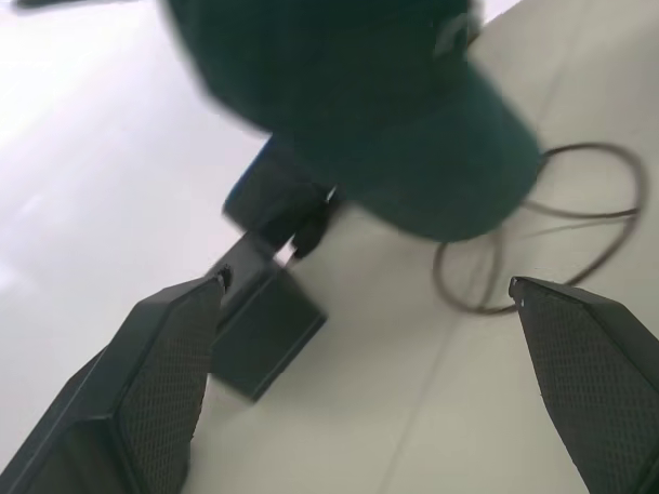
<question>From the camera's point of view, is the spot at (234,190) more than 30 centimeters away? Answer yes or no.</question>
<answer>yes</answer>
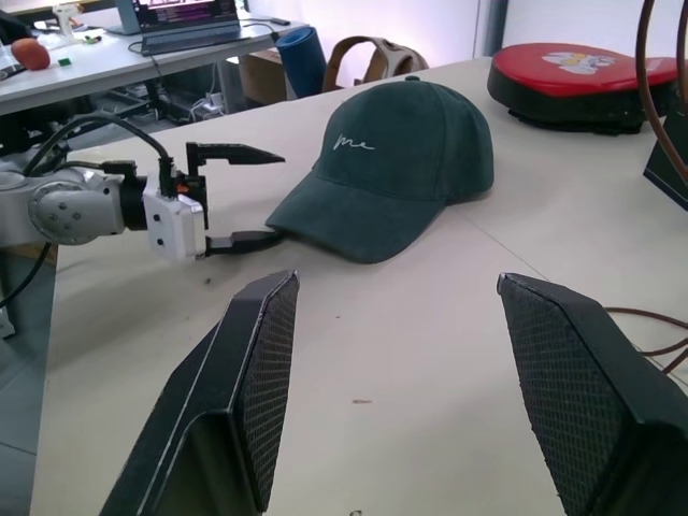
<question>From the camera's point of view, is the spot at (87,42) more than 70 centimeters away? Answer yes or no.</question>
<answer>yes</answer>
